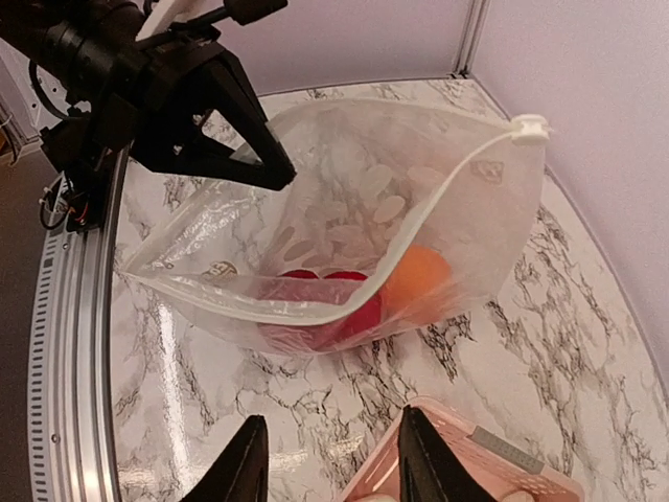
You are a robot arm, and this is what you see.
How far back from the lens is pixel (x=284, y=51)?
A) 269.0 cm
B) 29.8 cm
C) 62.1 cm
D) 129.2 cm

C)

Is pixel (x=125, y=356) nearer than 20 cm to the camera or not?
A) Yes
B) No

B)

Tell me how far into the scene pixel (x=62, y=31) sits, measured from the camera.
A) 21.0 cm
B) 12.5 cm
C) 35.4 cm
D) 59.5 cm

B)

